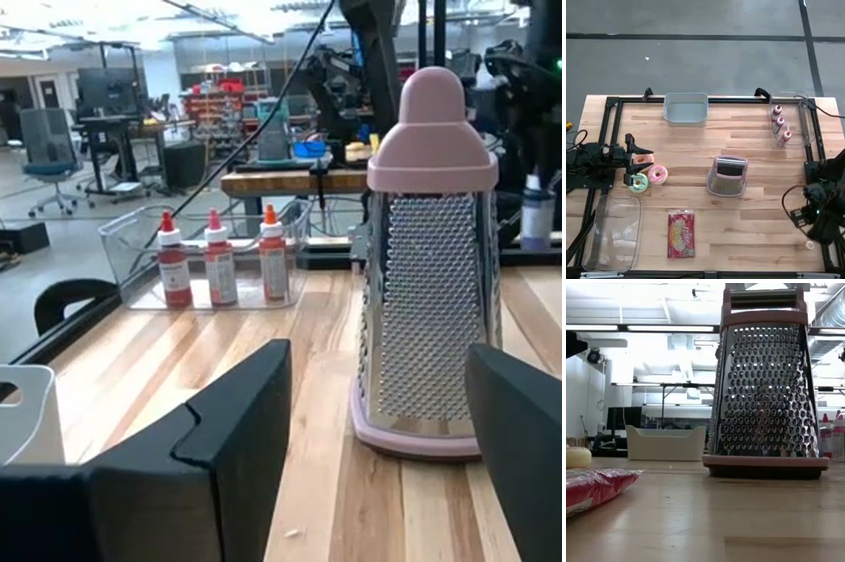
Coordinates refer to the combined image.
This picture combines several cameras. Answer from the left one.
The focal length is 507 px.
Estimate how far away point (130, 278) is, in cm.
66.5
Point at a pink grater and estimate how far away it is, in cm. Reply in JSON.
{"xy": [426, 265], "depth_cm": 32.1}
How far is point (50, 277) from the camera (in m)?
3.14
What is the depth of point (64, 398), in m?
0.46
